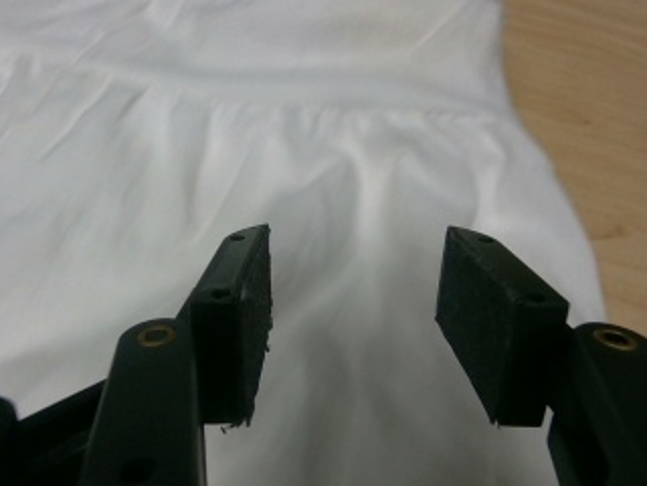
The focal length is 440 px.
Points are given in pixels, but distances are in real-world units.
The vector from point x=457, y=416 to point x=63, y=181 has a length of 17.5 centimeters.
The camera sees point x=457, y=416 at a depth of 14.7 centimeters.
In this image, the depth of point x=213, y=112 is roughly 20.1 centimeters.
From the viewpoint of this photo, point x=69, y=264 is 16.0 centimeters away.
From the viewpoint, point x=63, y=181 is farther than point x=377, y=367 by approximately 2.3 centimeters.
